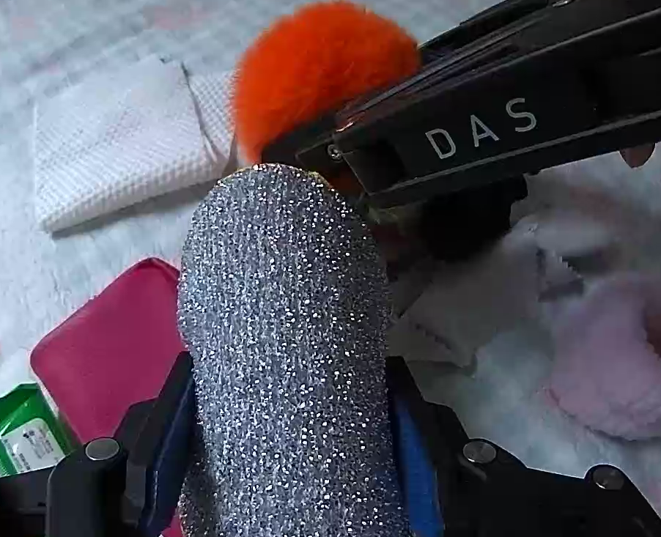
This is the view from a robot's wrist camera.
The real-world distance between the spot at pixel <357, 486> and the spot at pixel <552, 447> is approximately 106 mm.
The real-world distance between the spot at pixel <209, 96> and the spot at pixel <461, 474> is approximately 215 mm.
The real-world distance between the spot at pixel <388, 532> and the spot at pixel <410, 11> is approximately 287 mm.
